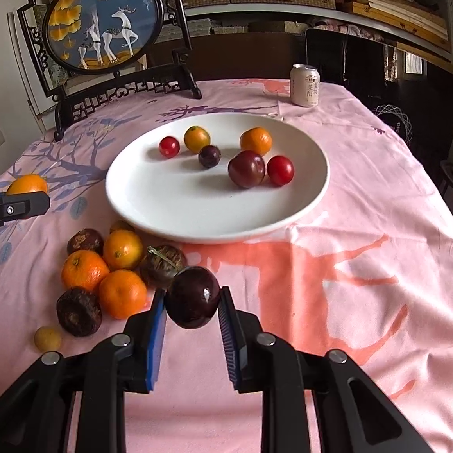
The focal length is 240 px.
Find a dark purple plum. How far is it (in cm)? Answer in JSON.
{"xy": [192, 296], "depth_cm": 10.5}
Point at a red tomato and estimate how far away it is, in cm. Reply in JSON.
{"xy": [280, 169], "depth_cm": 23.0}
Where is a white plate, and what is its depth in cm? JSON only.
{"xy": [176, 199], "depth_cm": 25.7}
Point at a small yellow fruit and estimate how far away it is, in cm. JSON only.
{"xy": [48, 339], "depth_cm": 15.3}
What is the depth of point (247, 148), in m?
0.27
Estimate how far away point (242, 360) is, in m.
0.07
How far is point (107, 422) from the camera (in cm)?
4.0
